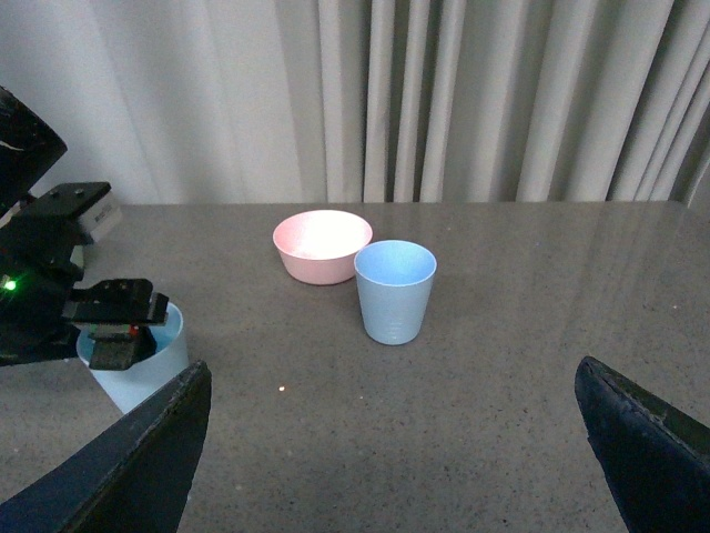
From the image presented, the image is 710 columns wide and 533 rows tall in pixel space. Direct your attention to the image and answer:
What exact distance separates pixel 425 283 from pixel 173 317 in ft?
0.69

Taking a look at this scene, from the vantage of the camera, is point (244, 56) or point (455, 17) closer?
point (455, 17)

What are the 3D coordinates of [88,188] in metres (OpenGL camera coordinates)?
(-0.173, 0.054, -0.283)

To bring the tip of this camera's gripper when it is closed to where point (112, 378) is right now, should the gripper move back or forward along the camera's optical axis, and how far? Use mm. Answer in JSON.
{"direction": "forward", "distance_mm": 195}

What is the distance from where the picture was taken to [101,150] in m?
0.67

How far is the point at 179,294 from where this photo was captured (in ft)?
1.66

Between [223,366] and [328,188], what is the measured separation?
1.206 feet

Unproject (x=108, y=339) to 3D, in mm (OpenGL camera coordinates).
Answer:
(-159, -43, -282)

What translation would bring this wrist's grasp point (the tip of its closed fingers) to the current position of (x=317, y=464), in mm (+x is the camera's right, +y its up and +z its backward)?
(-36, -122, -230)

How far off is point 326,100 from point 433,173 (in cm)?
19.0

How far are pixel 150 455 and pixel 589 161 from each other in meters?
0.73

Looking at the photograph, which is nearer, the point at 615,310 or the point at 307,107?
the point at 615,310

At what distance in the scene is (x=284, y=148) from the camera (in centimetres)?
65.8

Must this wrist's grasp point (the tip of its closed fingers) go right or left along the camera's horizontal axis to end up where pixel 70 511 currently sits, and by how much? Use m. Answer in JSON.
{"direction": "left", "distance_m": 0.046}

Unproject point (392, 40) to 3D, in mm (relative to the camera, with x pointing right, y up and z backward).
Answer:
(47, 294, -560)

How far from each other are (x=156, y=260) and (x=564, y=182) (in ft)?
2.04

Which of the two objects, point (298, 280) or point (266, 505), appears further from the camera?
point (298, 280)

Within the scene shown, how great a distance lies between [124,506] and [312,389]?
328 mm

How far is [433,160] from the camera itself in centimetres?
65.7

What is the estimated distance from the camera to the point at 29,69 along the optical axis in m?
0.60

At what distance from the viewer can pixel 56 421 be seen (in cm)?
36.3

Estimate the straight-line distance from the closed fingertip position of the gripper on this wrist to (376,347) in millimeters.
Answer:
336

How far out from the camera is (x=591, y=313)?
474mm

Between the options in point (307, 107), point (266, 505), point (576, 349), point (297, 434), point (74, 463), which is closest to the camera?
point (74, 463)

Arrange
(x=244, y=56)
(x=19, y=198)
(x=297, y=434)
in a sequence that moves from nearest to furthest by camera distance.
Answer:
(x=19, y=198)
(x=297, y=434)
(x=244, y=56)

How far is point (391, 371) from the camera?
16.00 inches

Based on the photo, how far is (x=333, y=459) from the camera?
0.33 m
